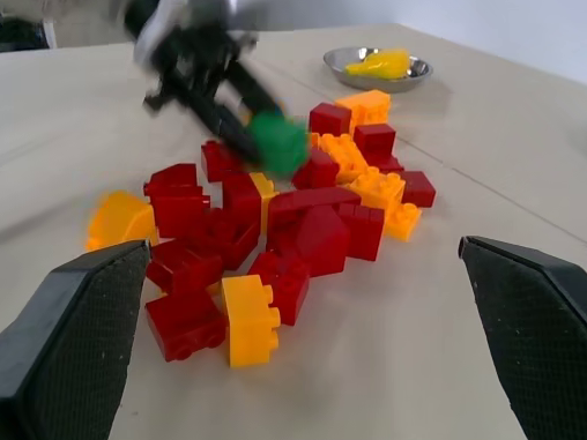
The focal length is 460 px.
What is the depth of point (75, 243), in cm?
28.5
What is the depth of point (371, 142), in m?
0.38
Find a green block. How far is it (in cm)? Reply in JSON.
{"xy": [282, 140], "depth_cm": 30.7}
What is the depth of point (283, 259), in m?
0.26
